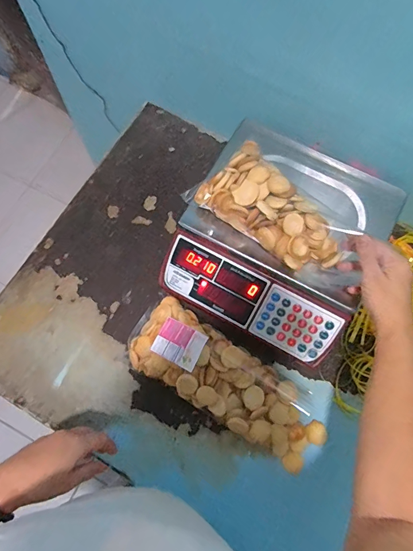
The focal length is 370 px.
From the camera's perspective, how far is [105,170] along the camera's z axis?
0.72 metres

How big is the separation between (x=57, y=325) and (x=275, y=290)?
0.37 m

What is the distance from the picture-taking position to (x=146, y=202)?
0.70 metres

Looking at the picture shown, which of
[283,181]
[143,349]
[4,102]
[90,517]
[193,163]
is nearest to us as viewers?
[90,517]

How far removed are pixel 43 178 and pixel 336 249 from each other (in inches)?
61.94

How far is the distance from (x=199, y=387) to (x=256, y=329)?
124 millimetres

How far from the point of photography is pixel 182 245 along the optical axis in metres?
0.60

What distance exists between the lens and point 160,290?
0.63 metres

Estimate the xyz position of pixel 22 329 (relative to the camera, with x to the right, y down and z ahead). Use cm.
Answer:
(-31.0, 9.0, 62.7)

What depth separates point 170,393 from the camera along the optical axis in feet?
1.97

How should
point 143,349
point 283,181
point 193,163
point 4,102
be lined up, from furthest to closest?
point 4,102
point 193,163
point 143,349
point 283,181

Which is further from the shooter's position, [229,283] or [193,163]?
[193,163]

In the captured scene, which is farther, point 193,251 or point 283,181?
point 193,251

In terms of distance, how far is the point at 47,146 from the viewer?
171.7 centimetres

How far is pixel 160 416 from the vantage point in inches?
23.10

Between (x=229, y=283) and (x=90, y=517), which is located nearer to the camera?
(x=90, y=517)

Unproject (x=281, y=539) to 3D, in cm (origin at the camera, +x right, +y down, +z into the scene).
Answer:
(10.1, 35.2, 49.8)

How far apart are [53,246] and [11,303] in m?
0.12

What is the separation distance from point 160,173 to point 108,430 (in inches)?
18.31

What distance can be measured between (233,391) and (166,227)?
0.31 meters

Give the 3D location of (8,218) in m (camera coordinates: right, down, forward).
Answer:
(-0.908, -0.262, 1.709)

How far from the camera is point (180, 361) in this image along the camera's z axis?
1.819ft

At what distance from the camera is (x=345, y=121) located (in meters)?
0.91
